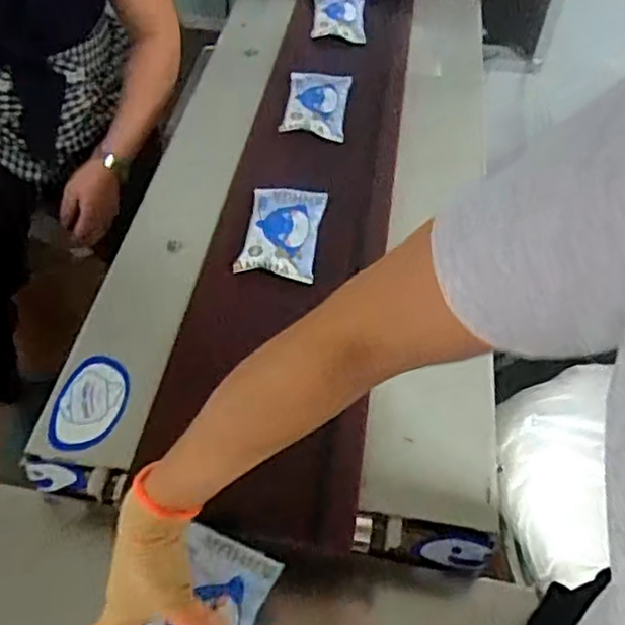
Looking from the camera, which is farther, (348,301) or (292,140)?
(292,140)

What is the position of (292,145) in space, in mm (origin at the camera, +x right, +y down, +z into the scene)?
(-27, -221, 898)

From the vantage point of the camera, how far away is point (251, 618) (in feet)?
1.760

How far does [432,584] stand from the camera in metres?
0.712

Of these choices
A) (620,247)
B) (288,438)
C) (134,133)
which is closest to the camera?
(620,247)

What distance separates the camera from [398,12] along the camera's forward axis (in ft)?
3.766

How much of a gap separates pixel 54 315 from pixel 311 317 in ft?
3.085

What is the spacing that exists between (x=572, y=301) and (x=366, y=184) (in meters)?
0.632

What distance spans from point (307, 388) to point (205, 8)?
1.093 metres

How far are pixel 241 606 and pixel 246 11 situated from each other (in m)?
0.917

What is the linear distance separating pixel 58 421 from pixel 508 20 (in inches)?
40.90

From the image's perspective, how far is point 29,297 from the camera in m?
1.202

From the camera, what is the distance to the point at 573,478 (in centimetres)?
85.6

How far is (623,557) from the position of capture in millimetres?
226

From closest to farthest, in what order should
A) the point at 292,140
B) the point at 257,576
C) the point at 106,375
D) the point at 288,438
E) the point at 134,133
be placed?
the point at 288,438
the point at 257,576
the point at 106,375
the point at 292,140
the point at 134,133

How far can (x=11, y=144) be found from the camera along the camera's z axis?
1.077 metres

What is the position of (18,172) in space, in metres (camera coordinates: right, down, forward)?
(-0.472, -0.225, 1.088)

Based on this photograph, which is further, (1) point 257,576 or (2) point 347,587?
(2) point 347,587

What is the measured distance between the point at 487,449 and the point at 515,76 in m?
0.864

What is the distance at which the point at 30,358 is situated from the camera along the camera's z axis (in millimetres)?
1236

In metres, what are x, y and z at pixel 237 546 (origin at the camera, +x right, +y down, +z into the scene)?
(-0.062, 0.191, 0.570)

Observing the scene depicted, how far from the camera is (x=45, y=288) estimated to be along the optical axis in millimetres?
1210

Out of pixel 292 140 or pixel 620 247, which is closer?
pixel 620 247
